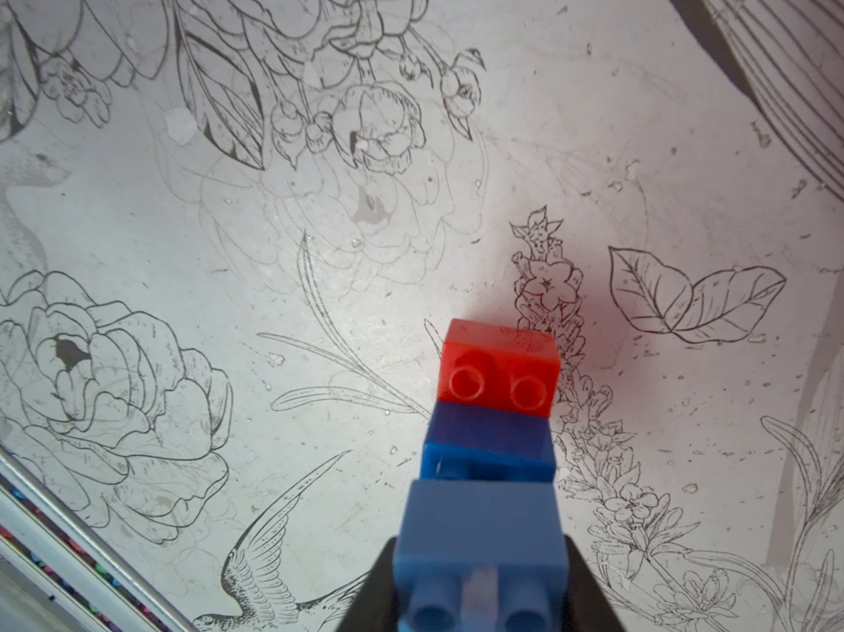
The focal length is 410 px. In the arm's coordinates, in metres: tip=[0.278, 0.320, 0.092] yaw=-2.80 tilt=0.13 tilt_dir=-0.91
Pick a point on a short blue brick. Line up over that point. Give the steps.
Short blue brick: pixel (482, 443)
Going straight down, the gripper lands at: (481, 562)
Error right in the picture ≈ 0.000 m
Error up in the picture ≈ 0.023 m
Picture right, in the arm's axes = (cos(yaw), sin(yaw)) = (cos(-2.80), sin(-2.80)) = (-0.942, -0.335)
Picture up, in the arm's axes = (-sin(yaw), cos(yaw)) = (0.335, -0.942)
Move = error right · picture right + error up · picture up = 0.000 · (-0.942, -0.335) + 0.023 · (0.335, -0.942) = (0.008, -0.022) m
New position = tip + move = (0.278, 0.320) + (0.008, -0.022) = (0.286, 0.298) m
Length of the move = √(0.008² + (-0.022)²) = 0.023 m
Lined up already (within 0.02 m)? 0.023 ≥ 0.02, so no
